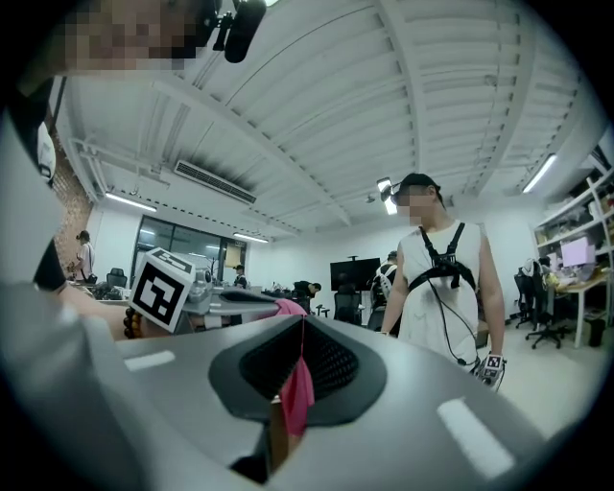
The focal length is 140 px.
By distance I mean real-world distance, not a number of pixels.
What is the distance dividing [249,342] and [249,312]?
0.149 metres

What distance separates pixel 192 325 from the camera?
151 mm

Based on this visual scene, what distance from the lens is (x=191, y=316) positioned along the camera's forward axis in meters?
0.152

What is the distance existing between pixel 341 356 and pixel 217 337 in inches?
2.60

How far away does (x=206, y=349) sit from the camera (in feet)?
0.161

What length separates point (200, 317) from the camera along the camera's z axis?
15.7 cm

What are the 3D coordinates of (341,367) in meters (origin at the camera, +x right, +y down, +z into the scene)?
(0.019, 0.069, 0.061)

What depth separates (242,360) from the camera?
0.050m

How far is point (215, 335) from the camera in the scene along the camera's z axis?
6.1 cm

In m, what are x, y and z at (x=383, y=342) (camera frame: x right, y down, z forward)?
(0.042, 0.057, 0.063)

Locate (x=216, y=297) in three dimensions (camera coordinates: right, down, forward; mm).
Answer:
(-134, 88, 187)

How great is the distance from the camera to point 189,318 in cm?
15.0

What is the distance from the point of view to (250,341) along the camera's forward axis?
6.2cm

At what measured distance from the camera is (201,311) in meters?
0.152
